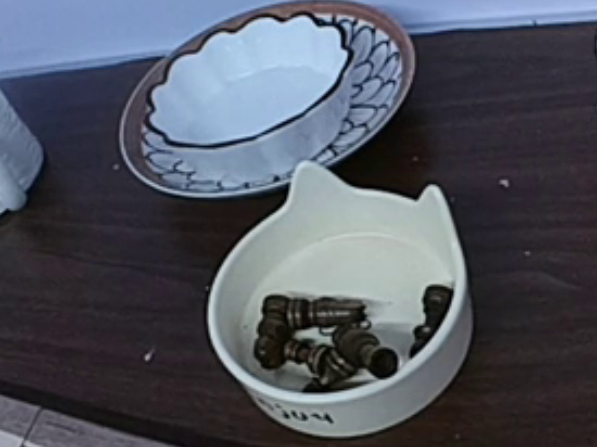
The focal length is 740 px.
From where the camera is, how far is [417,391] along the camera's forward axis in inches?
12.76

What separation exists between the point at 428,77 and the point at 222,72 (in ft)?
0.48

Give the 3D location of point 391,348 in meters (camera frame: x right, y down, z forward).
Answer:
(0.044, 0.060, 0.350)

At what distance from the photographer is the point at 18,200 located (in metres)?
0.50

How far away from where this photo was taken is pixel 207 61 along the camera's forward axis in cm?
51.5

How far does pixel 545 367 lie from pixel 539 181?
0.12 meters

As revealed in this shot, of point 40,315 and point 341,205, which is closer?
point 341,205

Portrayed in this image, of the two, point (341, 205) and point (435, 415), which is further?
point (341, 205)

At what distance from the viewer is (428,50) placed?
1.719 ft

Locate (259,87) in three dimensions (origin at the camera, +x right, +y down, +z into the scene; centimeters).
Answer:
(-2.8, -9.5, 51.5)

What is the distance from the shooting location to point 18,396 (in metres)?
0.41

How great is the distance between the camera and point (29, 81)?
672 millimetres

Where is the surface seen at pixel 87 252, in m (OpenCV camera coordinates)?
(-0.141, 0.021, 0.481)

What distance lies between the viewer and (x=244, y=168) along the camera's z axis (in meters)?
0.43

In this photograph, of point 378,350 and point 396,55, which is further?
point 396,55

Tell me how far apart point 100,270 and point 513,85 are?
29.7cm

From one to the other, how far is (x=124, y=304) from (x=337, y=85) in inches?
7.22

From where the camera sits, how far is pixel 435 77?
499 millimetres

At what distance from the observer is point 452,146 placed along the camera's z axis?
1.472 feet

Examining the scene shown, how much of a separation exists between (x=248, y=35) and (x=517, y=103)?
19.6cm

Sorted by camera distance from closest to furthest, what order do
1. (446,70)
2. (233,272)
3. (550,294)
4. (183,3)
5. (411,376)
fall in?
(411,376) < (550,294) < (233,272) < (446,70) < (183,3)

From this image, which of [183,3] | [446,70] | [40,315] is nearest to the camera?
[40,315]

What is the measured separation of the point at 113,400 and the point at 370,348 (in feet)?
0.50
